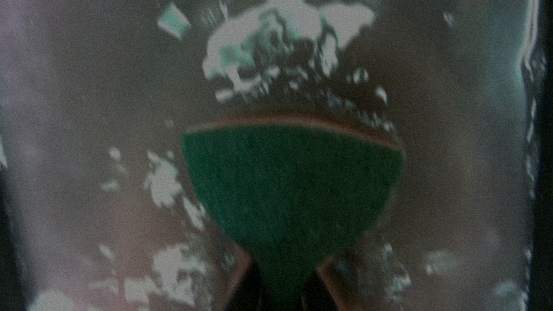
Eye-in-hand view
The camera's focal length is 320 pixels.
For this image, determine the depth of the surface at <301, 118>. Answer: 9.8 cm.
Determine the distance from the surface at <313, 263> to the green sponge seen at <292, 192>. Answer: 1.7 cm.
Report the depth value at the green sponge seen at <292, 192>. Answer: 7.4 cm.
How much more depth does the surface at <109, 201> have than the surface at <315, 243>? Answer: 3.7 cm.
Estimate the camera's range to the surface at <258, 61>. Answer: 9.8 cm.
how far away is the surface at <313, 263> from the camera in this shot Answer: 7.4 cm.
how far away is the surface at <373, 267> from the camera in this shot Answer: 10.7 cm.
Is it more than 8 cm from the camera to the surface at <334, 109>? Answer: Yes.
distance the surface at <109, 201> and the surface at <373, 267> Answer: 9.2 cm.
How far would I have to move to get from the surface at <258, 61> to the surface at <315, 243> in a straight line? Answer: 5.6 cm.
